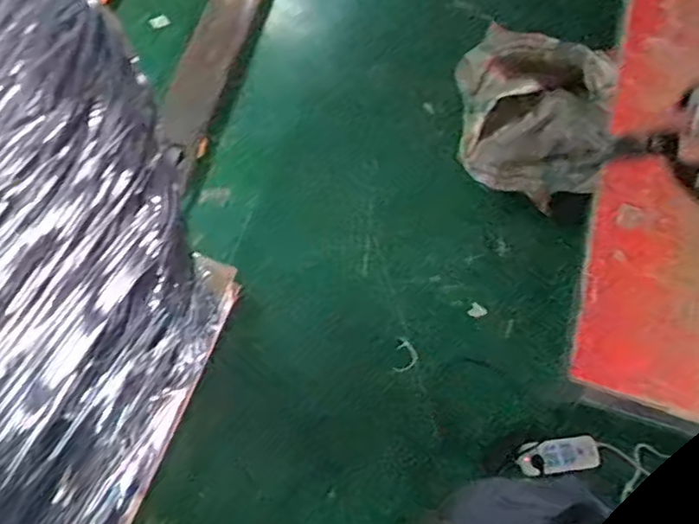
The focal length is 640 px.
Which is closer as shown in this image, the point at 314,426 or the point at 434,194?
the point at 314,426

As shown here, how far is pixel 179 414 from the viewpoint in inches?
56.83

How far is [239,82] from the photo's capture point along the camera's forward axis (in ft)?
7.699

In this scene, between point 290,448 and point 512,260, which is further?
point 512,260

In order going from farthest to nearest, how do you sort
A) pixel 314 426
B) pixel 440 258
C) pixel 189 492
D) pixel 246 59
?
pixel 246 59
pixel 440 258
pixel 314 426
pixel 189 492

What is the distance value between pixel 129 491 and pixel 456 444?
808mm

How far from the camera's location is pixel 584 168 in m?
2.044

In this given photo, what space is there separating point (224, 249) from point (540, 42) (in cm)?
119.2

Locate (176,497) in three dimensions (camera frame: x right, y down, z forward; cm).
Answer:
(-40.9, 55.9, 151.7)

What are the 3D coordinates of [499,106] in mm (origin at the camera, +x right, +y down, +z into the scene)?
(476, -492, 2028)

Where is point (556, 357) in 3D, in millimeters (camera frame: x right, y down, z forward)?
(565, 261, 1743)

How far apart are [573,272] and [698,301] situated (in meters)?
0.790

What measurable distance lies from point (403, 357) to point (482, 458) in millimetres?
331

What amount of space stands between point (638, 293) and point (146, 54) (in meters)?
2.319

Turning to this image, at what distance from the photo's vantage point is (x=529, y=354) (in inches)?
68.77

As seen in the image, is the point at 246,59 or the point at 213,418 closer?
the point at 213,418

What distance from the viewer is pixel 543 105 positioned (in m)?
2.009

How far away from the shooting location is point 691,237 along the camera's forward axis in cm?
107.8

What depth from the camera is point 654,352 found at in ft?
3.367

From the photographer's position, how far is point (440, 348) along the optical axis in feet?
5.756

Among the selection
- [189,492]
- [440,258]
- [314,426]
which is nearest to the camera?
[189,492]

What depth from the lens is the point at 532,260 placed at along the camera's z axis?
1.847m

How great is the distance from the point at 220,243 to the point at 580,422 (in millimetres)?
1153
